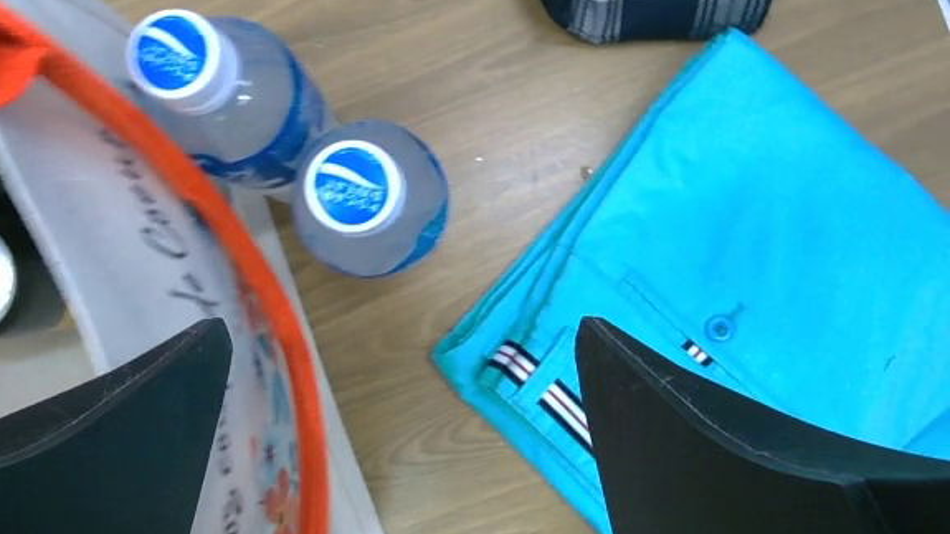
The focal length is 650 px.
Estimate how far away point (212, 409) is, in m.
0.139
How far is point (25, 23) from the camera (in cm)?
16.8
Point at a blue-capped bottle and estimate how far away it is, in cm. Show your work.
Location: (243, 98)
Endpoints: (180, 143), (282, 41)
Size in the image = sqrt((282 - 180)^2 + (143 - 41)^2) = 144 px
Physical size: about 5.5 cm
Depth = focal length * physical size / size in the image = 650 * 5.5 / 144 = 24.8 cm
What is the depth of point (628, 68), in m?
0.408
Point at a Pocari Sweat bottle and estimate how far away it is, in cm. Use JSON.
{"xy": [372, 187], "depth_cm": 20.5}
